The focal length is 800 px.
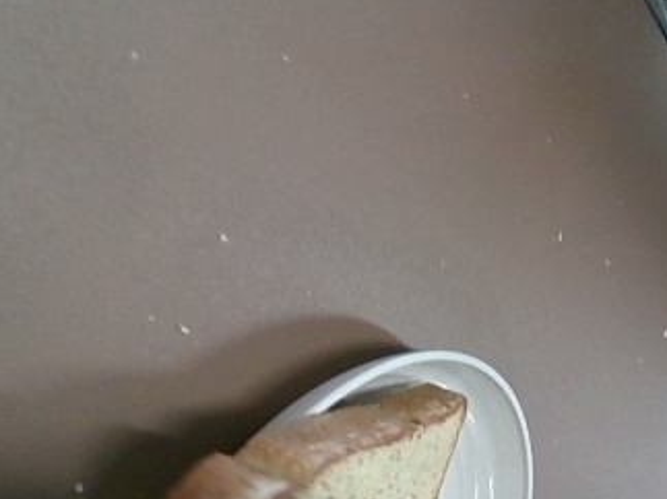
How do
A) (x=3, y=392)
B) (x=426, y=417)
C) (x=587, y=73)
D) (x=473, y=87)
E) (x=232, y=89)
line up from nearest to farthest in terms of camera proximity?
(x=3, y=392)
(x=232, y=89)
(x=426, y=417)
(x=473, y=87)
(x=587, y=73)

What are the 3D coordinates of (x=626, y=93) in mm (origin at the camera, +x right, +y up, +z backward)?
(141, 75, -375)

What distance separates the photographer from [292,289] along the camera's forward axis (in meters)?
0.242

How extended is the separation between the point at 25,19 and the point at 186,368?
0.094 meters

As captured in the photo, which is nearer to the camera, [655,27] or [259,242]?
[259,242]

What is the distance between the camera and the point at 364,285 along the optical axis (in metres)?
0.265

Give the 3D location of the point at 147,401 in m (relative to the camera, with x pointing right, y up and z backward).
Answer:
(-0.048, -0.040, -0.214)

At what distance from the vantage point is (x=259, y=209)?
22.7 cm

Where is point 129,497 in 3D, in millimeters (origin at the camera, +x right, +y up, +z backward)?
(-53, -66, -216)

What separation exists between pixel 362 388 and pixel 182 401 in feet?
0.174

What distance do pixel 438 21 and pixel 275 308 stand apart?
0.109 m

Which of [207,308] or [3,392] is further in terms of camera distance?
[207,308]

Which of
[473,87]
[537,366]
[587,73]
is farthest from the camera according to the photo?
[537,366]

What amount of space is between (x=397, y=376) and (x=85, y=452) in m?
0.096

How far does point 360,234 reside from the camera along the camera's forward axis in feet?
0.851

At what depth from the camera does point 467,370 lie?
278 mm

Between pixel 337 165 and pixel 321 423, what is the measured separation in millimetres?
79

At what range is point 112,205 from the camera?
0.196m

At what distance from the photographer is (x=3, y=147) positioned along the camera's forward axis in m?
0.175

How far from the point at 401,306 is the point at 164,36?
128 millimetres

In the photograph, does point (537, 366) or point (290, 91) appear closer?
point (290, 91)

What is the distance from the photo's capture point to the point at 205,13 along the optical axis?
20.3 centimetres

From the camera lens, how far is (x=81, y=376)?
199 millimetres
